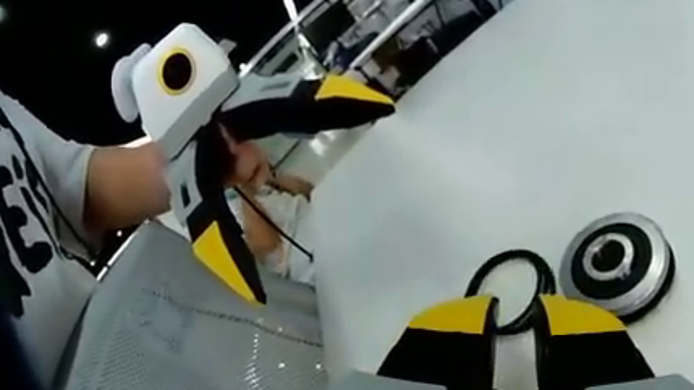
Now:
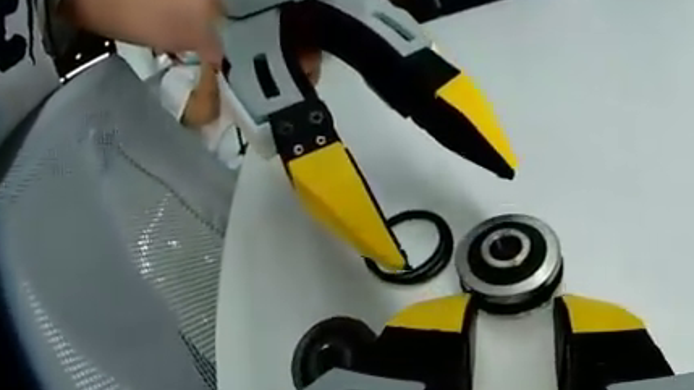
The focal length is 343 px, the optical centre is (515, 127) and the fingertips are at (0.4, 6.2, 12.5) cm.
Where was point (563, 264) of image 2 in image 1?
[672, 252]
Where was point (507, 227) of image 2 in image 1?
[602, 233]
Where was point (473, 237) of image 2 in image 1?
[570, 257]
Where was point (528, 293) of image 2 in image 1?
[651, 294]
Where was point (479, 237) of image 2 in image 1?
[577, 254]
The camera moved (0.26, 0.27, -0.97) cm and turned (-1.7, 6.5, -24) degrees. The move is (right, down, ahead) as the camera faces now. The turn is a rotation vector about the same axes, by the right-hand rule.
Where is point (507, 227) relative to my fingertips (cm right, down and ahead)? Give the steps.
In image 1: (602, 233)
Lens distortion: too large to triangulate
Estimated depth ≈ 13.8 cm
Right of the camera = (x - centre x) · depth / focal length = (507 - 515) · 13.8 / 343 = -0.3 cm
Down from the camera = (y - centre y) · depth / focal length = (227 - 127) · 13.8 / 343 = 4.0 cm
From the fingertips = (right, down, depth) - fingertips = (-0.3, 4.0, 13.8) - (0.4, 6.2, 12.5) = (-0.7, -2.2, 1.3) cm
Between the fingers? no
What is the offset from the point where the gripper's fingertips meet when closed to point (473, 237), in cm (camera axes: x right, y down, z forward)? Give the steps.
In image 1: (570, 257)
Lens distortion: too large to triangulate
Estimated depth ≈ 13.7 cm
Right of the camera ≈ -1.8 cm
Down from the camera ≈ 4.6 cm
From the fingertips = (right, down, depth) - fingertips = (-1.8, 4.6, 13.7) - (0.4, 6.2, 12.5) = (-2.2, -1.6, 1.2) cm
Between the fingers? maybe
